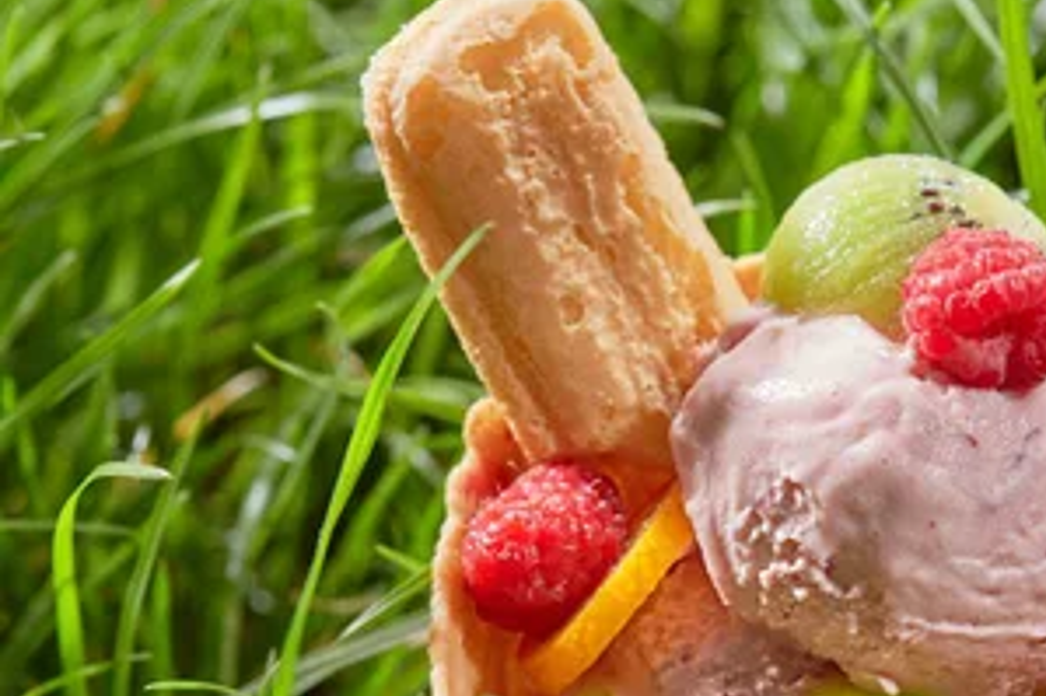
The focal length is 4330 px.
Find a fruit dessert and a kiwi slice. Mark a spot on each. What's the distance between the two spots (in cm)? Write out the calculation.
Fruit dessert: pixel (778, 617), depth: about 52.7 cm
Kiwi slice: pixel (879, 232), depth: about 53.7 cm
Difference in the image plane: about 4.9 cm
Depth difference = 53.7 - 52.7 = 1.0 cm
Distance = sqrt(difference in the image plane^2 + depth difference^2) = sqrt(4.9^2 + 1.0^2) = 5.0 cm
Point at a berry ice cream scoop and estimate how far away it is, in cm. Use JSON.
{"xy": [925, 459], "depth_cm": 51.5}
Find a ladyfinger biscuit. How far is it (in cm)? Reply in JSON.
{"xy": [547, 215], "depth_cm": 53.4}
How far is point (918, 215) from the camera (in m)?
0.536
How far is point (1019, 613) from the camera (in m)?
0.518
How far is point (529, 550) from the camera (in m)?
0.532
